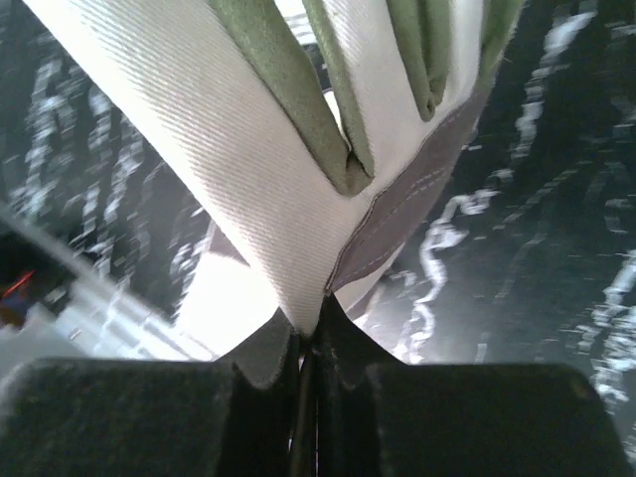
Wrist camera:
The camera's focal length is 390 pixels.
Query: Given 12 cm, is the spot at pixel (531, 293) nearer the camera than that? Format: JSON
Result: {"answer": false}
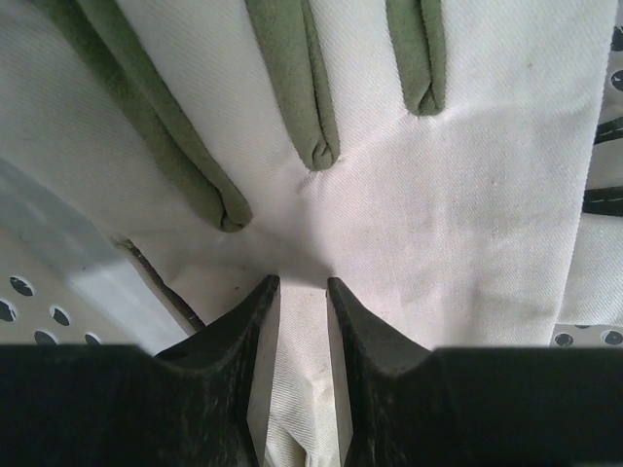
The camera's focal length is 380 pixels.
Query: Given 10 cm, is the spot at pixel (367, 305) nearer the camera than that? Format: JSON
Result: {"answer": false}
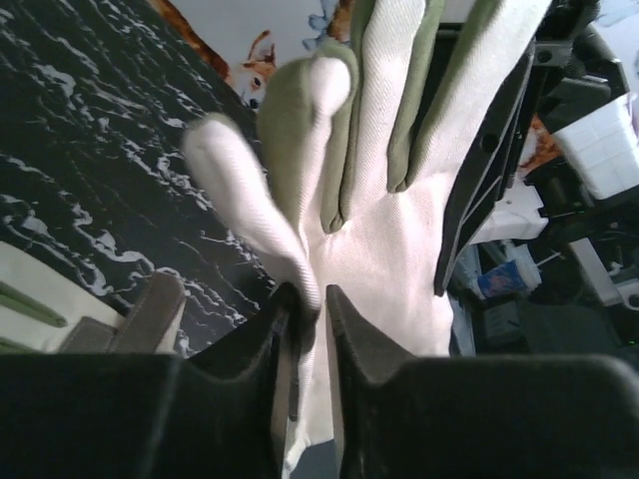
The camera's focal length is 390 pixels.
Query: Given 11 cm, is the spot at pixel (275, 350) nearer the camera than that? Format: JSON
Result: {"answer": true}
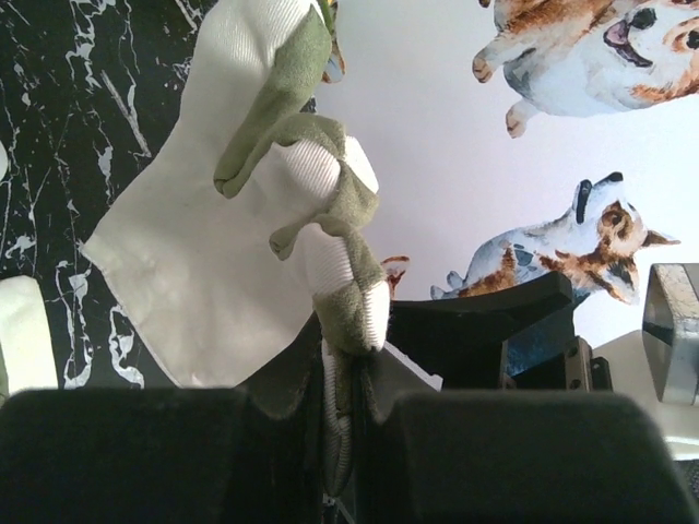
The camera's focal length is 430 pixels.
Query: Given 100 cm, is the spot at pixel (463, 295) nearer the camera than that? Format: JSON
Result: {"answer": true}
